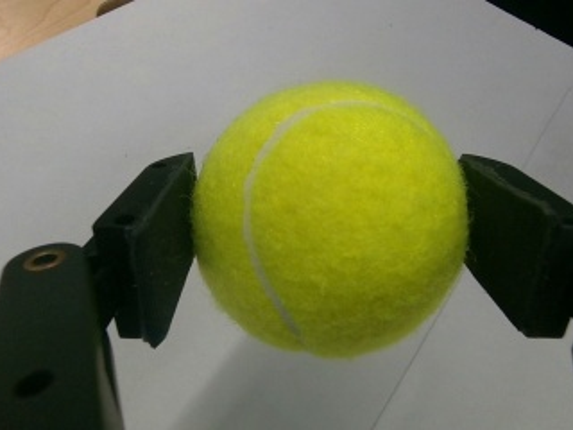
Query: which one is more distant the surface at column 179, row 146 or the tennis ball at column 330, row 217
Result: the surface at column 179, row 146
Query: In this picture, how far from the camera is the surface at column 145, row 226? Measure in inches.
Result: 3.1 inches
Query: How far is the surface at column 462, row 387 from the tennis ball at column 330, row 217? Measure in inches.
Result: 6.0 inches
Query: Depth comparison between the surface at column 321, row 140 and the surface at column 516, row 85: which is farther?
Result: the surface at column 516, row 85
